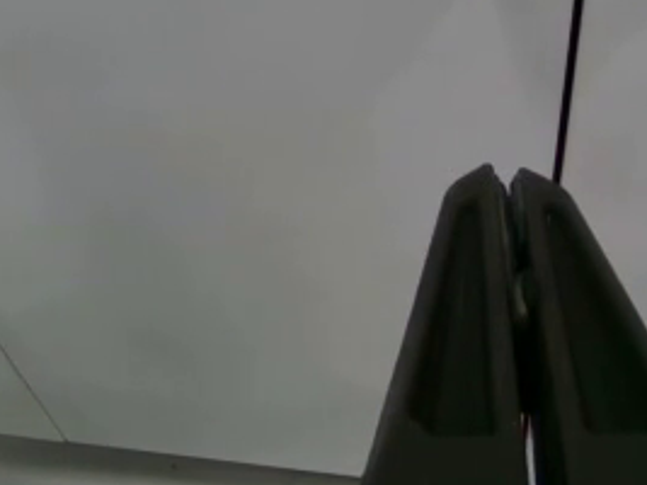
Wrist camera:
Q: Determine the distance from the surface at column 95, row 197 to the surface at column 90, row 1. I need it in centimeters. A rough figure will do. Use a full sentence.
A: Measured point to point, the surface at column 95, row 197 and the surface at column 90, row 1 are 13 cm apart.
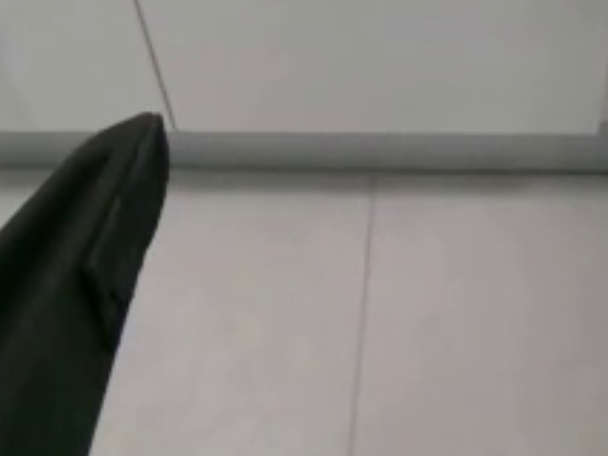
Q: Determine the distance from the surface at column 454, row 107 to the surface at column 328, row 127. I need it in centimeters. A rough figure will do. Use a full sentence.
A: Measured point to point, the surface at column 454, row 107 and the surface at column 328, row 127 are 11 cm apart.
